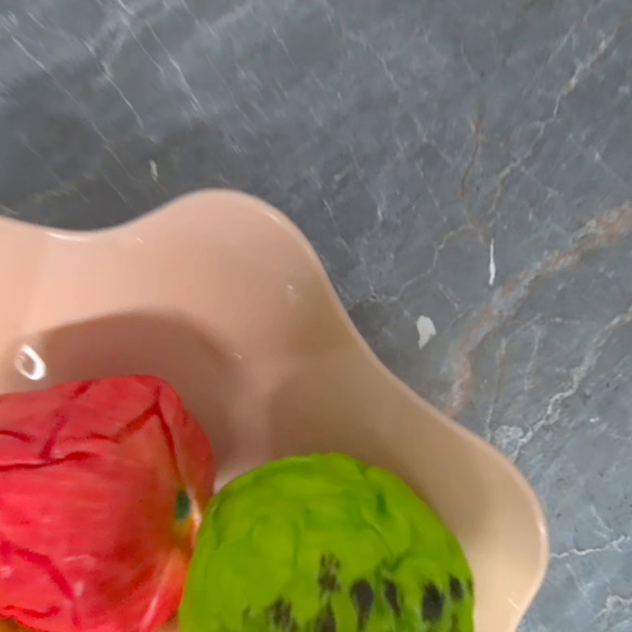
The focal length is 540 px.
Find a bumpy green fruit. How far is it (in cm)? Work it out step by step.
Pixel: (325, 620)
Edge pixels: (179, 616), (472, 616)
Size in the image = 472 - 179 = 293 px
Actual size ~ 6.6 cm
Distance from the camera = focal length * actual size / size in the image = 540 * 6.6 / 293 = 12.2 cm
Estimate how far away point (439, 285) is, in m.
0.202
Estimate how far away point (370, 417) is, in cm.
15.5
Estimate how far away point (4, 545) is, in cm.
12.5
